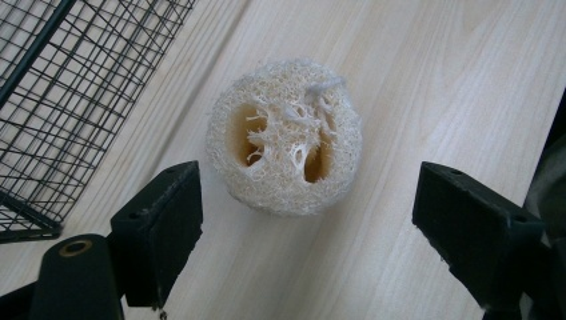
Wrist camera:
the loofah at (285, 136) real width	2in
